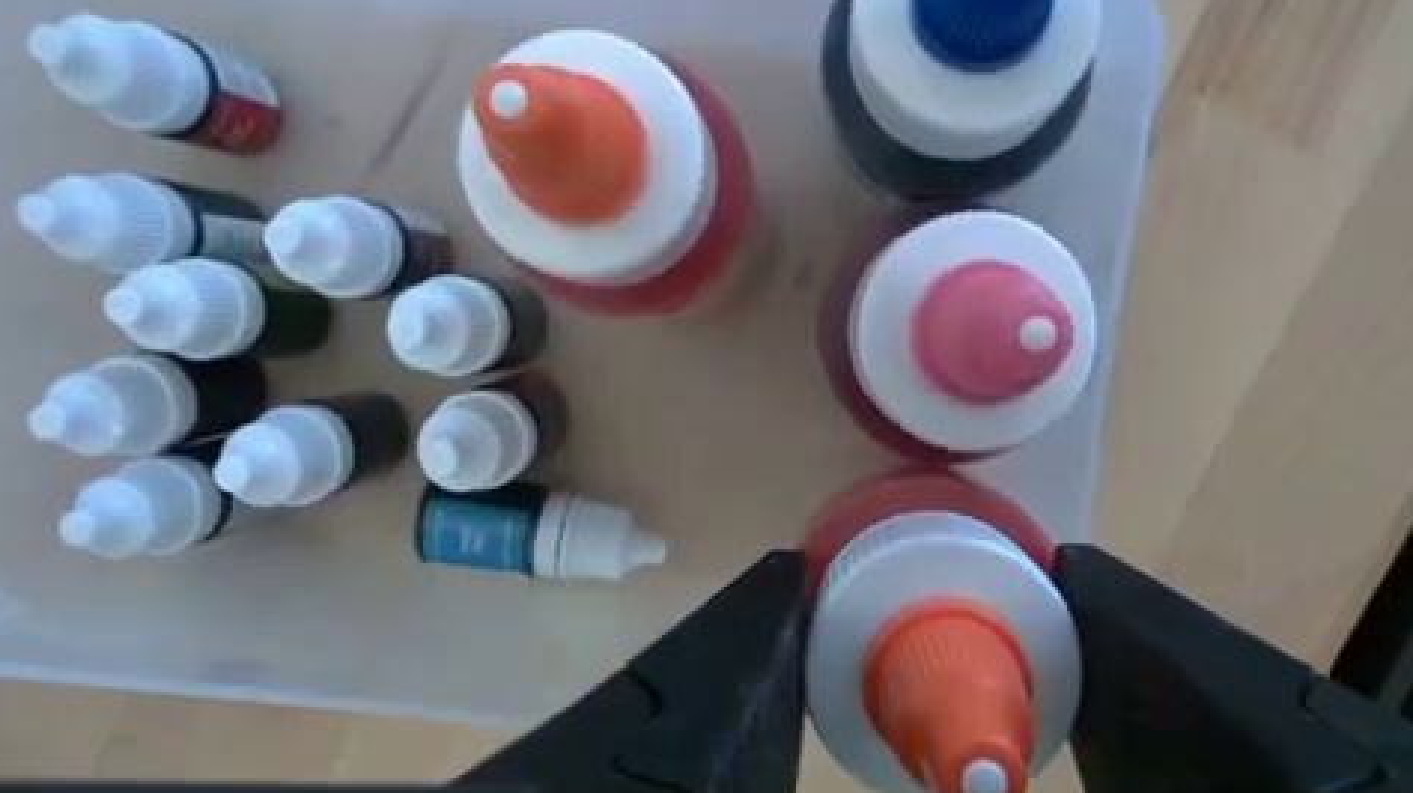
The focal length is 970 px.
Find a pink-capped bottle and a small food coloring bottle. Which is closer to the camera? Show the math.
Pink-capped bottle: at (961, 332), depth ~ 9.9 cm
Small food coloring bottle: at (153, 79), depth ~ 15.8 cm
Depths: 9.9 < 15.8
Answer: pink-capped bottle
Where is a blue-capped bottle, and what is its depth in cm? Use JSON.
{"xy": [967, 10], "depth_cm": 9.5}
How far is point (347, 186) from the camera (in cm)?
20.1
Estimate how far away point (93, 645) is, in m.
0.210
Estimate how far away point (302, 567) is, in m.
0.209
